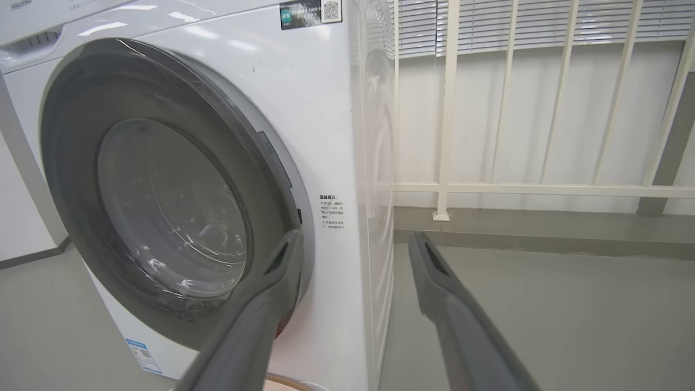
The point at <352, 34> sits 11 inches from the camera.
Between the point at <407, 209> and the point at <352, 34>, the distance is 42 inches.
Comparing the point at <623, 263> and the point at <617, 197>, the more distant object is the point at <617, 197>.
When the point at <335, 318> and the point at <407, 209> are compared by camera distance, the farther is the point at <407, 209>.
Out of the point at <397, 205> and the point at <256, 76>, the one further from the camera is the point at <397, 205>.
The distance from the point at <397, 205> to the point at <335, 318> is 37 inches.
